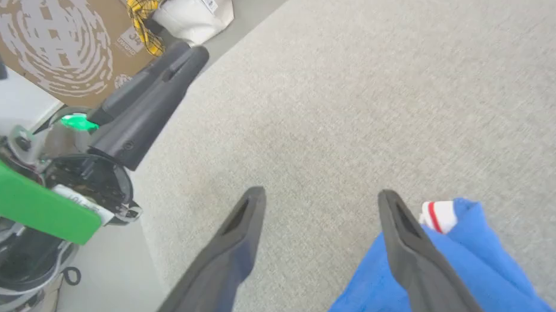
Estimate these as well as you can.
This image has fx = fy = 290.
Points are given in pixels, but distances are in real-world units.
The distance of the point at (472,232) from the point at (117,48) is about 181.9 cm.
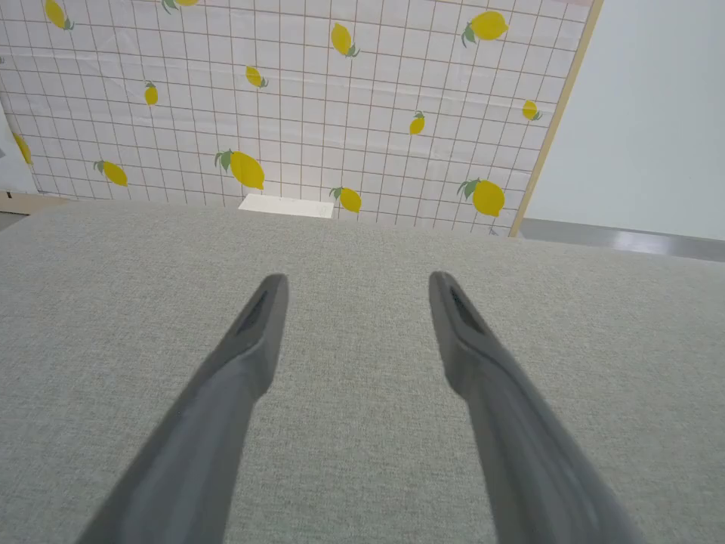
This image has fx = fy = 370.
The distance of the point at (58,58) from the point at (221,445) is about 104.7 cm.
